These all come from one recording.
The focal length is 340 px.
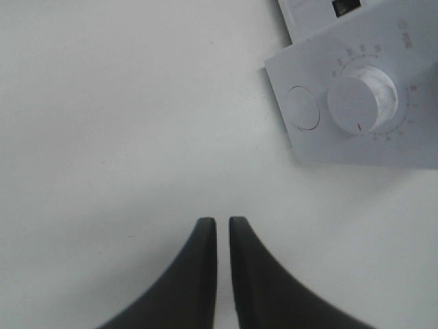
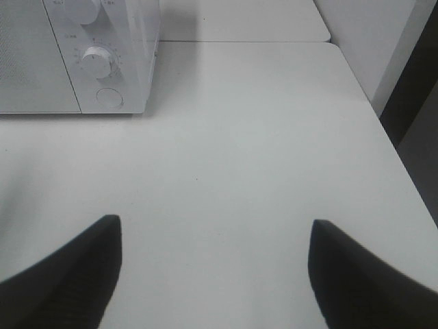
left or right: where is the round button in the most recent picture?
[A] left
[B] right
[A]
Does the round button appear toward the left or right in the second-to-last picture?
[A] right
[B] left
[A]
